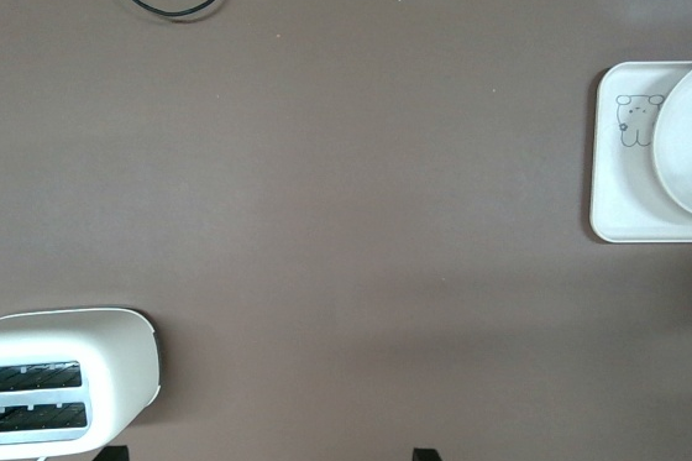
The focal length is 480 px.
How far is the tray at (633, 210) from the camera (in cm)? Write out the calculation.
True size ~ 22.1 cm
Edges: (641, 62), (641, 241)
Size in pixels = 241 - 62 = 179 px
Depth = focal length * true size / size in pixels = 480 * 22.1 / 179 = 59.3 cm
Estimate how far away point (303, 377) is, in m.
0.623
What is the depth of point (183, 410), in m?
0.624
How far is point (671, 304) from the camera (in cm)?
62.4
